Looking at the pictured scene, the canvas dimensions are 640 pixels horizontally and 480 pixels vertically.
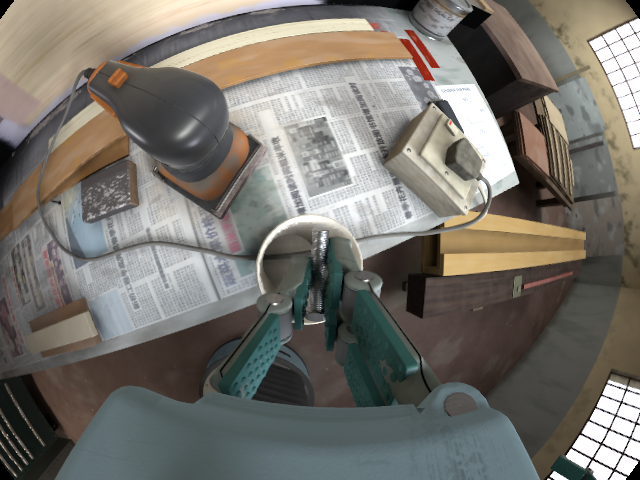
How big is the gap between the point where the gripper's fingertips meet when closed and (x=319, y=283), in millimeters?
9

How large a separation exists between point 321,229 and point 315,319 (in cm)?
5.6

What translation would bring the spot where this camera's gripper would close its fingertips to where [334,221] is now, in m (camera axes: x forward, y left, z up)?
(0.059, -0.013, 0.039)

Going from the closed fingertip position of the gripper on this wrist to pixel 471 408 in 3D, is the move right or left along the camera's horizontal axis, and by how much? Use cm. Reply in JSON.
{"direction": "right", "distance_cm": 3.1}

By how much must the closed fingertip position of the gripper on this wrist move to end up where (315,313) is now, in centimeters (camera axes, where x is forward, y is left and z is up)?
(0.9, 0.2, -2.1)

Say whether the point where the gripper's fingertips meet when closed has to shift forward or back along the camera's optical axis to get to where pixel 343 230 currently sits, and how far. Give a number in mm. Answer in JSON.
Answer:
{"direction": "forward", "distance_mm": 64}

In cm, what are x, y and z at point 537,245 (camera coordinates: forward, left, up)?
(76.7, -102.6, -2.6)

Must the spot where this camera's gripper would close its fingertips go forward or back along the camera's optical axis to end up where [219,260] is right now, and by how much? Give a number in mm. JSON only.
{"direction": "forward", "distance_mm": 130}

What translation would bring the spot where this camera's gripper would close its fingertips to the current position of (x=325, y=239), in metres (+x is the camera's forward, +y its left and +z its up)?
(0.002, -0.004, 0.024)

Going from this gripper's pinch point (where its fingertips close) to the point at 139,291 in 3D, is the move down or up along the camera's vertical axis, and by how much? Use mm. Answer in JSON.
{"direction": "down", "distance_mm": 42}

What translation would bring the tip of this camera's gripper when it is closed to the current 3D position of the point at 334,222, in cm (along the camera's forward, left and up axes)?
(5.9, -1.3, 3.8)

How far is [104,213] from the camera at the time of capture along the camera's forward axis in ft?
0.670

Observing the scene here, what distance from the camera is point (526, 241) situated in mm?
741

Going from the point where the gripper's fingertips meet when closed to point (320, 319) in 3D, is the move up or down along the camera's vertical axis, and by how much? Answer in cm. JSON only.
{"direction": "down", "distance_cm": 2.5}

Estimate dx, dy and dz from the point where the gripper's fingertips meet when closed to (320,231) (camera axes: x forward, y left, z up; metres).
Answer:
(0.001, -0.001, 0.029)

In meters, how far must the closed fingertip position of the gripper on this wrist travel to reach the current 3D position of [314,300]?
0.018

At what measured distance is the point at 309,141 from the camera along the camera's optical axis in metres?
0.281

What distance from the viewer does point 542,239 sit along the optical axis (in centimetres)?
78.1
